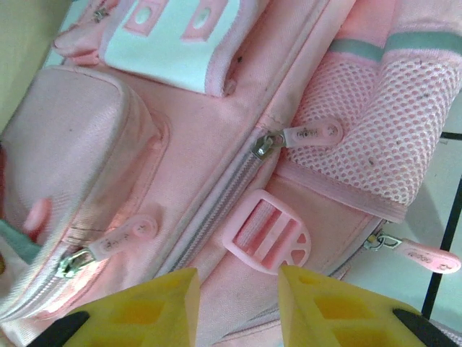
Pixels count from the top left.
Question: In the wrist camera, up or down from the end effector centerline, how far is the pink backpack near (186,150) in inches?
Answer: up: 0.8 inches

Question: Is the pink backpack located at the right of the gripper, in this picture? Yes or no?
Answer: no

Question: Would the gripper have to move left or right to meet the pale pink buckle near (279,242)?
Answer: right

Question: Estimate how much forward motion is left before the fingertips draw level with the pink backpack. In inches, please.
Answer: 2.6 inches

